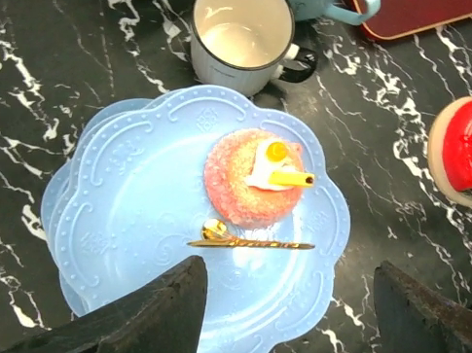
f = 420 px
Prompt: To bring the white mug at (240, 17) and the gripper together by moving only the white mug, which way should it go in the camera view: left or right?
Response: Right.

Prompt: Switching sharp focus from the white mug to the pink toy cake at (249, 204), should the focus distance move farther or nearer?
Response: Nearer.

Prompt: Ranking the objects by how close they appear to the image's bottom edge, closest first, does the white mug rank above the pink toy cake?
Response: No.

